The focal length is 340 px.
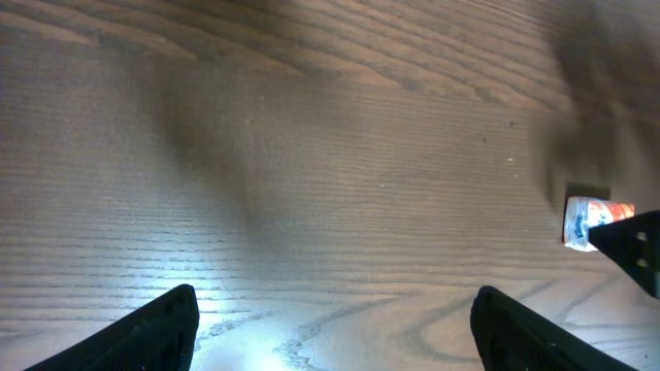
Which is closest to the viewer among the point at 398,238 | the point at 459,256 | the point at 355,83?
the point at 355,83

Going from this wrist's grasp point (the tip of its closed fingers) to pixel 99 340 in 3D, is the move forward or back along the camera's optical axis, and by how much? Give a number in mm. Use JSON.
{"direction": "back", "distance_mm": 32}

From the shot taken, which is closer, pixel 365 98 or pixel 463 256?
pixel 365 98

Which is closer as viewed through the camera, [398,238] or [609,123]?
[398,238]

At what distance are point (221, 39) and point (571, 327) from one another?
457 millimetres

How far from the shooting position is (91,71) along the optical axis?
8.29 inches

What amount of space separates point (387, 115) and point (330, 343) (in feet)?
0.64

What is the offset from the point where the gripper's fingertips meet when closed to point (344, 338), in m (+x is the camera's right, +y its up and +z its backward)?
(0.011, -0.094, -0.183)

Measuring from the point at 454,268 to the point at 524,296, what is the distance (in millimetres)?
98

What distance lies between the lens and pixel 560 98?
35.0cm

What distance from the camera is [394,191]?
288 mm

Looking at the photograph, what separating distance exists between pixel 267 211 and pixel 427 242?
147 mm

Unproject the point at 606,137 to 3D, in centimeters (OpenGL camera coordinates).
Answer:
(31.3, 5.5, -37.7)

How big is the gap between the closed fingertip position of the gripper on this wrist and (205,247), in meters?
0.17

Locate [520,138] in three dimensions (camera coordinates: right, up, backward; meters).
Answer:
(0.188, 0.047, -0.333)

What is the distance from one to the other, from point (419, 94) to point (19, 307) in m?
0.32

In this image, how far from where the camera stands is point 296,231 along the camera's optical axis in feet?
0.85

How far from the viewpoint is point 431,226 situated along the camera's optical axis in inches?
11.89

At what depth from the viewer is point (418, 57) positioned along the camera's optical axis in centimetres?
28.9

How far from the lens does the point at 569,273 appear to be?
1.203ft

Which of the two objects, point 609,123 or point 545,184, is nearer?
point 545,184

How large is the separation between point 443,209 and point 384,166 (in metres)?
0.07

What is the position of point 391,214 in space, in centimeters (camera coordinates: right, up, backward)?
(5.1, -2.5, -28.8)

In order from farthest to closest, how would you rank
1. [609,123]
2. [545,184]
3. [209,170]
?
[609,123] > [545,184] > [209,170]

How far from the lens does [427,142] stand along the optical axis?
0.973 feet

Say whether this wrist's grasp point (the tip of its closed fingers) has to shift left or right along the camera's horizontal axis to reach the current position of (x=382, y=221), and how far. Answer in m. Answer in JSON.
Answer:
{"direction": "right", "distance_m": 0.043}

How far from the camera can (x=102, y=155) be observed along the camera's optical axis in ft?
0.70
